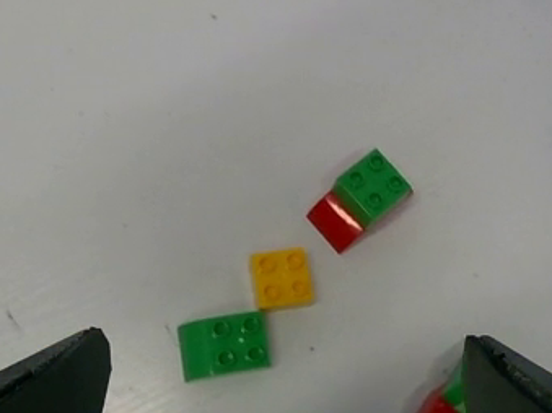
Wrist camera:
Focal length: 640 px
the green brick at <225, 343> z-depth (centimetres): 34.5
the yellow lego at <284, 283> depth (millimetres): 358
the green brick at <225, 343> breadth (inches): 1.2
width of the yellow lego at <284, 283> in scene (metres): 0.031
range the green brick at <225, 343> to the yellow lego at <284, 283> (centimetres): 4.7
